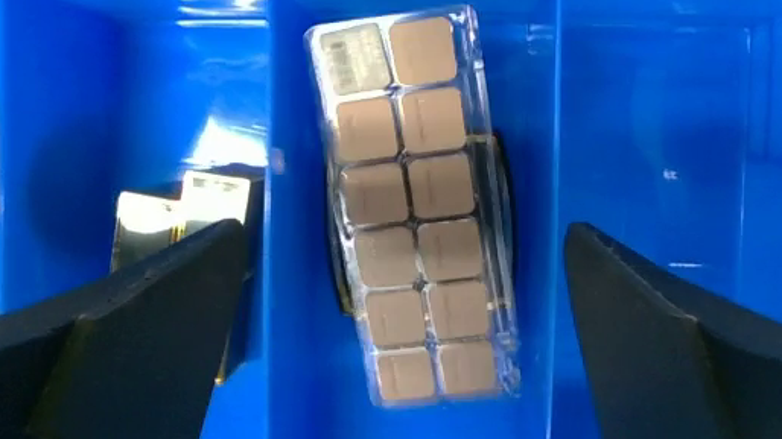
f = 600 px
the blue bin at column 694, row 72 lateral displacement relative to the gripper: Right 10.4 cm.
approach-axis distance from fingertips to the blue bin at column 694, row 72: 8.5 cm.
